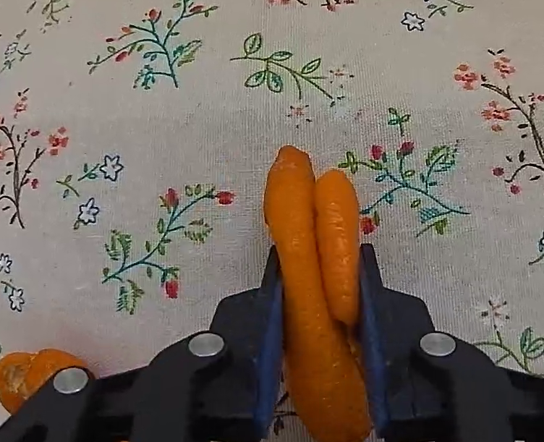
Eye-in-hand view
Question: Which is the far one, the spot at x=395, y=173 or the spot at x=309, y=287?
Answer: The spot at x=395, y=173.

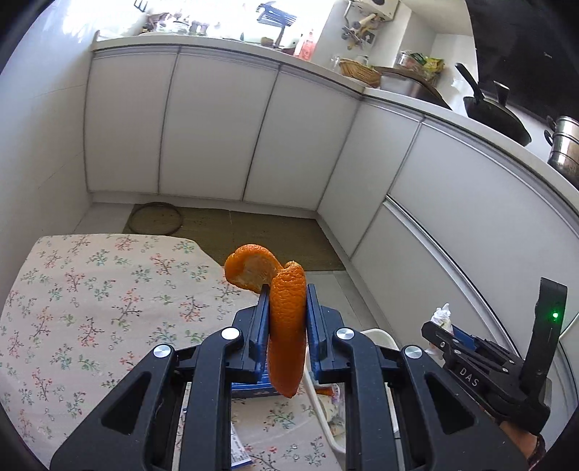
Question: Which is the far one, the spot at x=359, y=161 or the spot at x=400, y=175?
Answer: The spot at x=359, y=161.

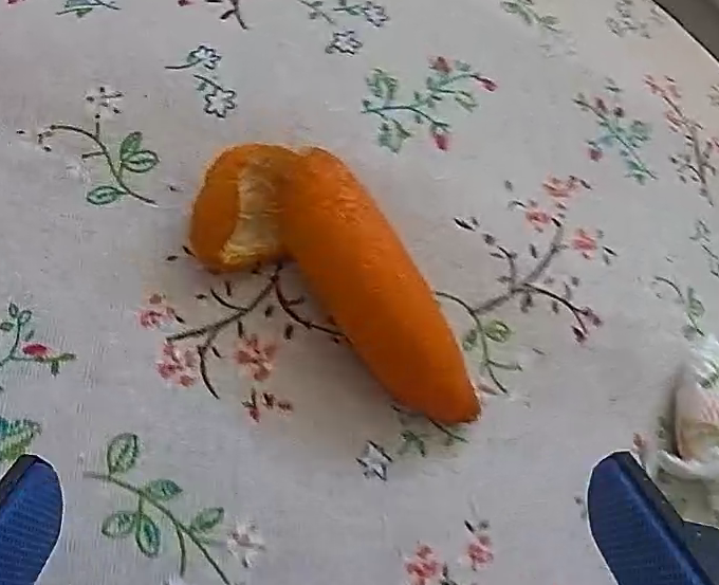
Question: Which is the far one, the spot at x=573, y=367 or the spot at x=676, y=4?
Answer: The spot at x=676, y=4.

